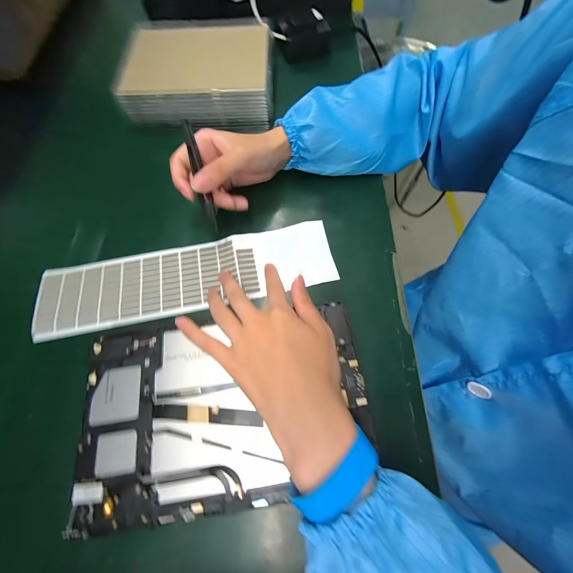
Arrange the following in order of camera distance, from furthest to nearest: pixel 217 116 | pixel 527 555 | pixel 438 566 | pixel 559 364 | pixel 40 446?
pixel 217 116
pixel 40 446
pixel 527 555
pixel 559 364
pixel 438 566

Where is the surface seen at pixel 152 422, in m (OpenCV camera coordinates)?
(-0.114, 0.116, 0.213)

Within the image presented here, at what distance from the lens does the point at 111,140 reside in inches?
16.00

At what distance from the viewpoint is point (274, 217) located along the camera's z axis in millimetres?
316

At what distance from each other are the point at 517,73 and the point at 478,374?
27.2cm

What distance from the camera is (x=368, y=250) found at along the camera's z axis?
0.988ft

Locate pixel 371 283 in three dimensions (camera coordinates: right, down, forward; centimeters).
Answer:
(10.1, -0.3, 29.6)

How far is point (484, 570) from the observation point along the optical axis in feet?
0.420

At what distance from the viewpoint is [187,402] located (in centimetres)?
21.7

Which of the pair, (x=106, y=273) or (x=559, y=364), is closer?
(x=559, y=364)

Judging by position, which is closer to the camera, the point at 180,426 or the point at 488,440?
the point at 180,426

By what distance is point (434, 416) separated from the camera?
1.001 feet

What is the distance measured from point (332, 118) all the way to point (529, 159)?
18.5 centimetres

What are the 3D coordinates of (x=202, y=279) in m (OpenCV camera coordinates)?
(-0.096, -0.008, 0.286)

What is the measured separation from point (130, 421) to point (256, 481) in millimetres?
117

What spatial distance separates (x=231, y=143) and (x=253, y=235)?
99mm

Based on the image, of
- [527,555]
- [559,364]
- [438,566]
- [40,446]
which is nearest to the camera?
[438,566]

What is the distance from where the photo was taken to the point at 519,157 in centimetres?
20.3

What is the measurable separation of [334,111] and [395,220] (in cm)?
95.2

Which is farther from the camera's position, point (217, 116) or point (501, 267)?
point (217, 116)

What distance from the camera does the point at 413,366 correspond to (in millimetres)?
246

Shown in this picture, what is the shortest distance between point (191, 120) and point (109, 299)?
0.272 metres

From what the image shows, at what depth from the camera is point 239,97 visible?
1.105 feet
